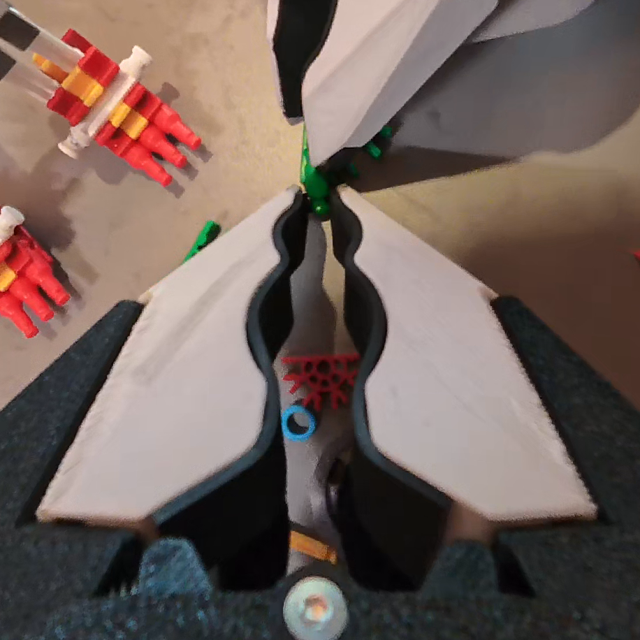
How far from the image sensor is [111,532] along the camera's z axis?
6.5 centimetres

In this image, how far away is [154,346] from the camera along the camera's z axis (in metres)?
0.087

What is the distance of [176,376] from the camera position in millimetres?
82

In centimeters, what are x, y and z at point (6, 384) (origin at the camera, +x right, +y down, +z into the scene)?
(-9.2, 1.7, 16.9)

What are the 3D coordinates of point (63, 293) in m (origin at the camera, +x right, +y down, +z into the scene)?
(-0.070, -0.009, 0.154)

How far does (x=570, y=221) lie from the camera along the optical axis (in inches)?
5.70

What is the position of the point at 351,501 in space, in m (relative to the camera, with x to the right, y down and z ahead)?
(0.008, 0.046, 0.157)

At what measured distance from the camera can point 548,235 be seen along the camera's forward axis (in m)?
0.146

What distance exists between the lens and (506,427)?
75mm

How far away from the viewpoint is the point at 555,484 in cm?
6.9

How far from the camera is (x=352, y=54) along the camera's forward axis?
0.101 meters

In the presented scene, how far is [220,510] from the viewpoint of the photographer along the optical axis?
71 millimetres
